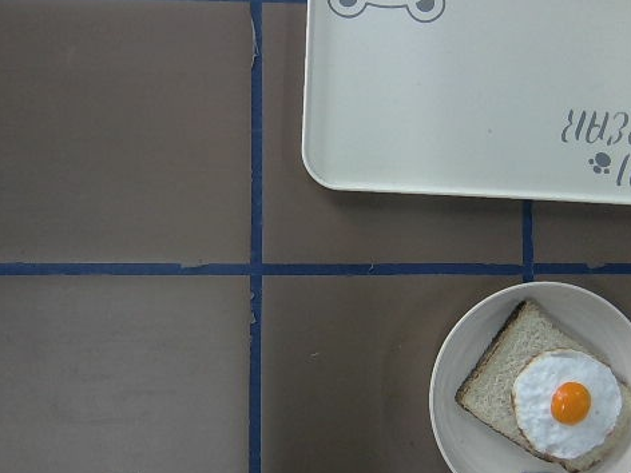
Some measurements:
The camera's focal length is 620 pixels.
What is the depth value of the plate @ (460,441) (cm)? Round it. -> Roughly 53 centimetres
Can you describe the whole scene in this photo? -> A brown surface is divided into sections by strips of blue tape. A white rectangular tray with grey printed lettering and a paw print sits at the top right. At the bottom right, a round white dish holds a slice of bread with a fried egg on it.
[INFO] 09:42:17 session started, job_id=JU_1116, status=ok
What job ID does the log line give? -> JU_1116
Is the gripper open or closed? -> Can't tell; the gripper isn't clearly visible.
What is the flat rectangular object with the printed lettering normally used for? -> Carrying or serving items
